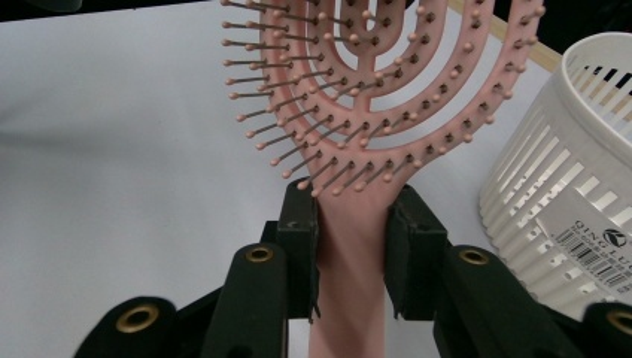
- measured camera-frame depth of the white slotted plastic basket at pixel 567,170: 0.143 meters.
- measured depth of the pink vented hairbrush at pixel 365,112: 0.080 meters.
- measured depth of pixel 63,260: 0.180 meters.
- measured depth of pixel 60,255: 0.181 meters.
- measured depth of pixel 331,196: 0.085 meters.
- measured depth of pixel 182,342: 0.058 meters.
